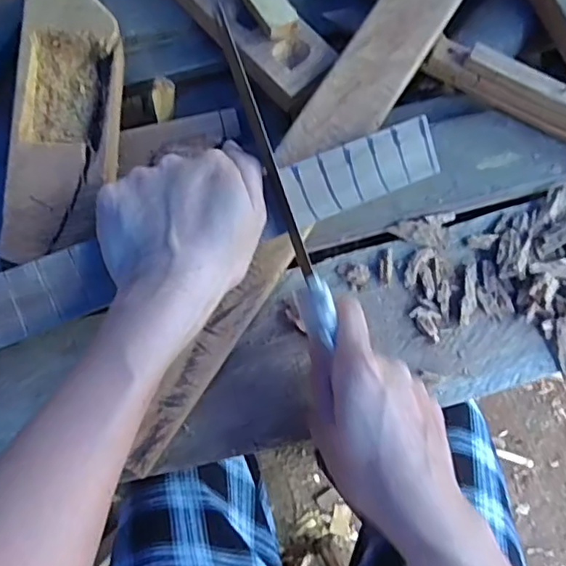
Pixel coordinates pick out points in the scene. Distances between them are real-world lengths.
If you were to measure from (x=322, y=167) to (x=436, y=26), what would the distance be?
141 mm

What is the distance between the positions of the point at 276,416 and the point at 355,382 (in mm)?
95

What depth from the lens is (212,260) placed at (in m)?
0.308

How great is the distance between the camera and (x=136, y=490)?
48.9cm

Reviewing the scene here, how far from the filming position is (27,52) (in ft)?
1.226

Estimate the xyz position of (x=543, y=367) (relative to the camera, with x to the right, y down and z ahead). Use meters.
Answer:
(0.179, 0.059, 0.408)

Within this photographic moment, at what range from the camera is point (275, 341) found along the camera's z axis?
39.9 centimetres

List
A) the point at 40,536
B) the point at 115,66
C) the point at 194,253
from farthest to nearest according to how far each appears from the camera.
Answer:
1. the point at 115,66
2. the point at 194,253
3. the point at 40,536

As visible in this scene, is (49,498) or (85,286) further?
(85,286)

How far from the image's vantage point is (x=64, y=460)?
23.9 cm

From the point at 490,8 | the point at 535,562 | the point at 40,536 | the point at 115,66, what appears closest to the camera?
the point at 40,536

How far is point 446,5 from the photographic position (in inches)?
16.26

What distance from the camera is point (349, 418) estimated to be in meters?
0.312

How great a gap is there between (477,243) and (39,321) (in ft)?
0.974

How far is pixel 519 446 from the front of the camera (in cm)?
106.1

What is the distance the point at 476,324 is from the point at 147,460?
0.240 meters

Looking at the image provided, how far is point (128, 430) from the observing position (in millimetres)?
261

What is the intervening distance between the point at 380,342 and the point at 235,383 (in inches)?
4.10

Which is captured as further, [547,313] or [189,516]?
[189,516]

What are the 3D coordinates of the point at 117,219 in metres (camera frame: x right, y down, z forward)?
(-0.093, -0.035, 0.317)

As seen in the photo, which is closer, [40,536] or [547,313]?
[40,536]

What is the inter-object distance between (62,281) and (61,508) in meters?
0.138

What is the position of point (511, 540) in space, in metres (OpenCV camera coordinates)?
(0.186, 0.211, 0.483)
